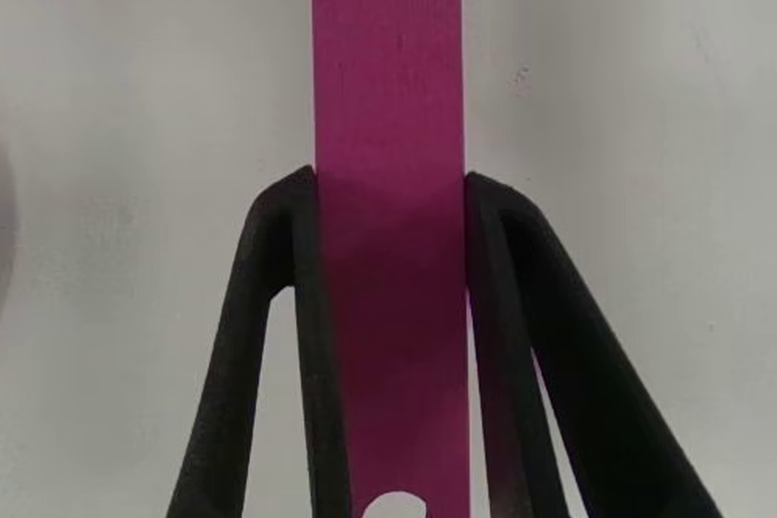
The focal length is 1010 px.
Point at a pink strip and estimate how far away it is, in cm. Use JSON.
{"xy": [389, 248], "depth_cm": 12.4}
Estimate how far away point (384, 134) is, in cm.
12.3
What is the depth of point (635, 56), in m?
0.178
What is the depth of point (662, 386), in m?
0.180
